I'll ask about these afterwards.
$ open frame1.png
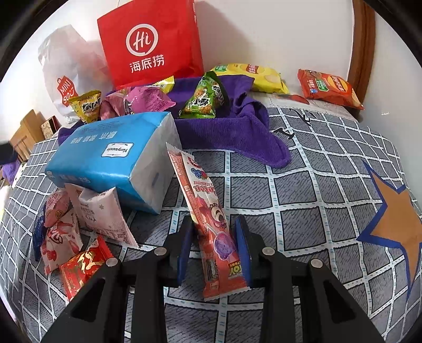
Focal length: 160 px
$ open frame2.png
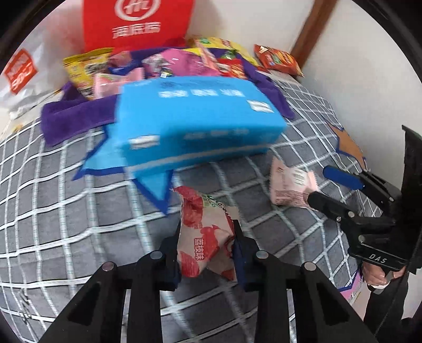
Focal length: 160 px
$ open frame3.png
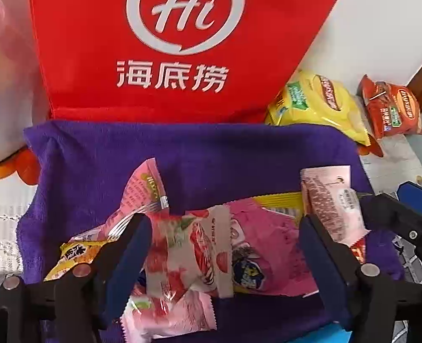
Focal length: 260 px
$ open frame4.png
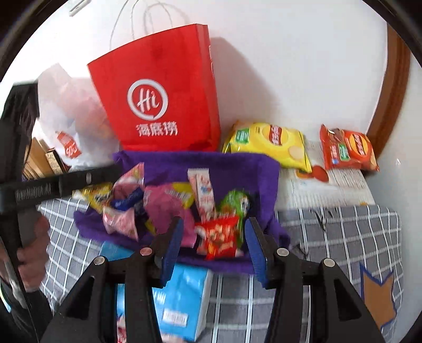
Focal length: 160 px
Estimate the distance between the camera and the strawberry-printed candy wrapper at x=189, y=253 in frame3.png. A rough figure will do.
157 millimetres.
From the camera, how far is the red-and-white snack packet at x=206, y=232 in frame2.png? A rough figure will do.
91 millimetres.
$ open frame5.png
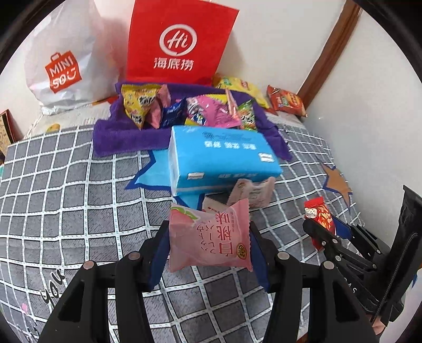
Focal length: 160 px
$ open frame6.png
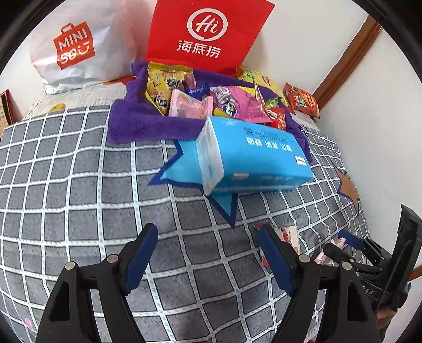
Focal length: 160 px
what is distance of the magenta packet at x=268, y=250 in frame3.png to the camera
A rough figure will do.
173 millimetres.
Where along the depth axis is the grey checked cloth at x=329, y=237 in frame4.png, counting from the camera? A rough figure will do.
204 millimetres.
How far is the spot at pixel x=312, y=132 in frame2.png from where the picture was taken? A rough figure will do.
239 millimetres.
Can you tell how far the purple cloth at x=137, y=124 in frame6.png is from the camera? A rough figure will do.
178 millimetres.
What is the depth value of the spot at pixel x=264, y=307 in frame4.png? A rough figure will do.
158 millimetres.
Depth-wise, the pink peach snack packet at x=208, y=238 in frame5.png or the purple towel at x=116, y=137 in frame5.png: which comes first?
The pink peach snack packet.
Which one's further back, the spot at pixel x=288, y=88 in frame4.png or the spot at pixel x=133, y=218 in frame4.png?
The spot at pixel x=288, y=88 in frame4.png.
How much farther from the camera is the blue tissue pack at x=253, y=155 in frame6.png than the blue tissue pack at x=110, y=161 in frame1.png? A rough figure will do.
72 millimetres.
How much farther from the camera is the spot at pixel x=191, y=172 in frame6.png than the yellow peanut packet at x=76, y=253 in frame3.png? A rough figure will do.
73 millimetres.
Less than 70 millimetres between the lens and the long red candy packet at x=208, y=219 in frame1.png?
No.
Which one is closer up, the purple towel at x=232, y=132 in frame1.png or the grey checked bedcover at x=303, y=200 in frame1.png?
The grey checked bedcover.
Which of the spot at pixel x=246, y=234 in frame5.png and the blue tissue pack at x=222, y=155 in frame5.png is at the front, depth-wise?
The spot at pixel x=246, y=234 in frame5.png.
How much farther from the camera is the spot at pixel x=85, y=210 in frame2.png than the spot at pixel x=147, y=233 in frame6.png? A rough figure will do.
21 millimetres.
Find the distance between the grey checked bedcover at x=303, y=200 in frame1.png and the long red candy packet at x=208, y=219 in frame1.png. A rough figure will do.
86 millimetres.
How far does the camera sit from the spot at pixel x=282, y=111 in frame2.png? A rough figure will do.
239 millimetres.
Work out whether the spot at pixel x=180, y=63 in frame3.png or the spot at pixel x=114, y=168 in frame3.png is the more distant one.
The spot at pixel x=114, y=168 in frame3.png.
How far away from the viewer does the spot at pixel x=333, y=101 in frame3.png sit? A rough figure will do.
341 millimetres.
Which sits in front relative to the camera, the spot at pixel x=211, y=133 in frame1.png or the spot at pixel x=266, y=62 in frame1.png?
The spot at pixel x=211, y=133 in frame1.png.
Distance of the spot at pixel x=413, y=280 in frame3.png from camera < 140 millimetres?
No.
